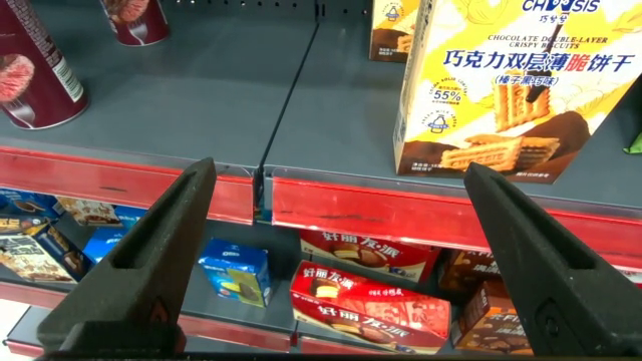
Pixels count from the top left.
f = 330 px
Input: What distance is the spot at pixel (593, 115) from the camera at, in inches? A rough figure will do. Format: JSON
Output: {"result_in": 8}
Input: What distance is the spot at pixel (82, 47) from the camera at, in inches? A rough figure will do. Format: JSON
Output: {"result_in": 16}
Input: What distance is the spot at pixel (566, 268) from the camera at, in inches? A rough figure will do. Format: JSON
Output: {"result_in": 3}
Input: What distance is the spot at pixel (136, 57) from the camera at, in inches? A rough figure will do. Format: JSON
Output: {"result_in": 15}
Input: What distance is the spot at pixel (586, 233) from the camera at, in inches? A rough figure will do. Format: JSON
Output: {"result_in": 10}
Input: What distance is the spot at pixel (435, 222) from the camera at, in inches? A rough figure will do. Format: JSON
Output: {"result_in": 10}
